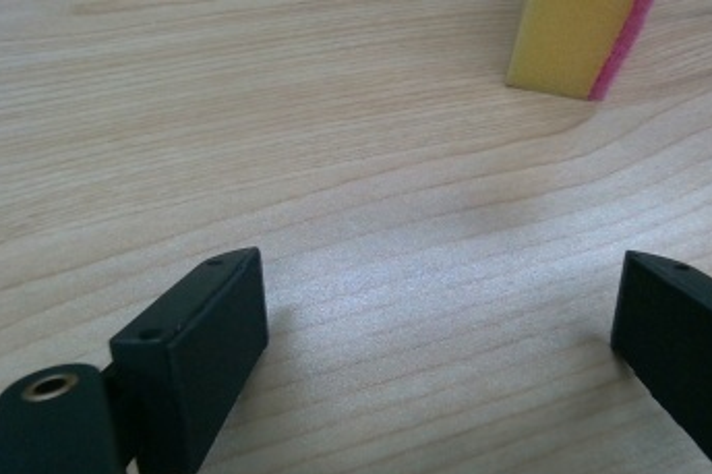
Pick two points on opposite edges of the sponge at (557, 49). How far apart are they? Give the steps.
True span: about 3.1 cm
Edge pixels: (514, 49), (630, 49)
Span in pixels = 630 - 514 = 116 px
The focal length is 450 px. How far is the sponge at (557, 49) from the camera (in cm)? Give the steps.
Distance = focal length * true span / span in pixels = 450 * 3.1 / 116 = 12.0 cm
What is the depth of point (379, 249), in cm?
11.5
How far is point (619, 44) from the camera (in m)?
0.122
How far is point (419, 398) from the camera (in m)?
0.098
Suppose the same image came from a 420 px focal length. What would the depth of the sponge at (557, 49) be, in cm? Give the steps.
Distance = focal length * true span / span in pixels = 420 * 3.1 / 116 = 11.2 cm
